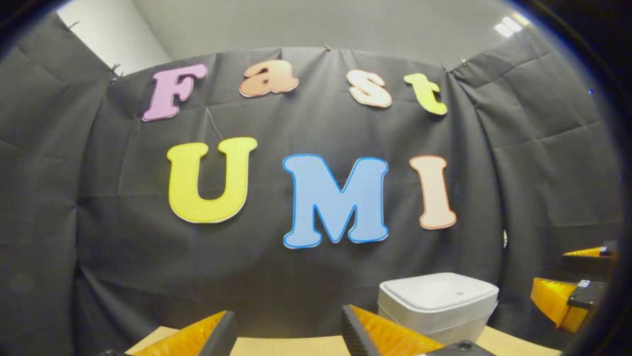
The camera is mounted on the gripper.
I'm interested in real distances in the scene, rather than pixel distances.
1. How far off is the spot at pixel (x=412, y=204) from the spot at pixel (x=407, y=127)?
About 311 millimeters.
2. Where along the depth axis is the spot at pixel (x=398, y=67), counting from the camera?
About 858 millimeters.
3. How far is the spot at pixel (x=145, y=253) from me, looking through this camera?
About 546 millimeters.
4. the spot at pixel (x=387, y=182) further than 340 millimeters from cam
Yes.
5. depth from camera for the spot at pixel (x=412, y=204)
About 687 millimeters.
